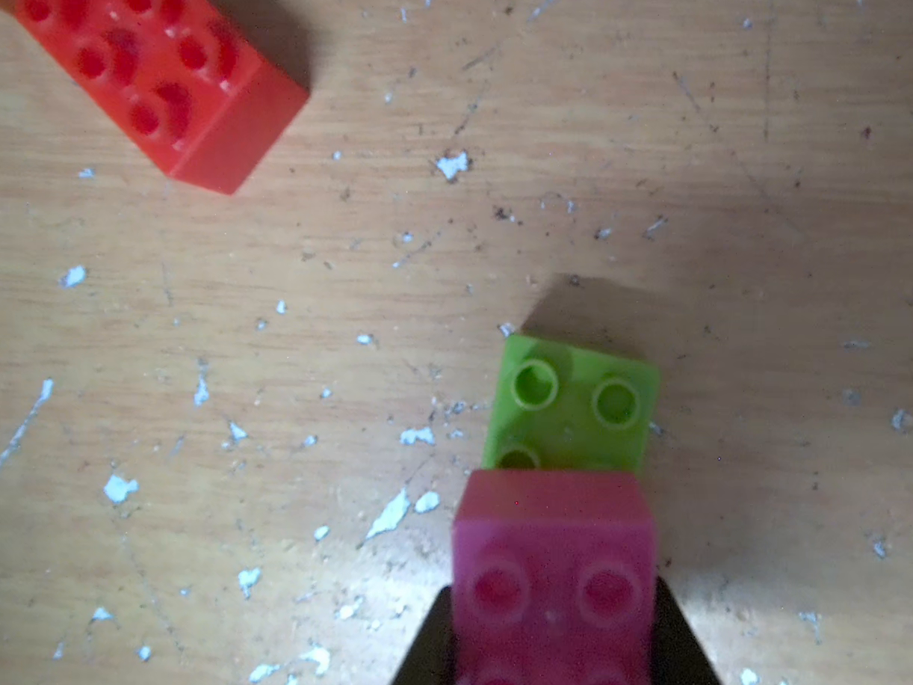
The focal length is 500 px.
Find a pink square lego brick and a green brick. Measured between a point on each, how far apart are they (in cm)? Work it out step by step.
Pink square lego brick: pixel (553, 535), depth ≈ 7.7 cm
Green brick: pixel (573, 410), depth ≈ 10.1 cm
Gap in the image plane ≈ 1.5 cm
Depth gap = 10.1 - 7.7 = 2.4 cm
Distance = √(gap in the image plane² + depth gap²) = √(1.5² + 2.4²) = 2.8 cm
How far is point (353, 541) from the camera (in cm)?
12.6
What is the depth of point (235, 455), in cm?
12.8
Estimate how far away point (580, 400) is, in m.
0.101
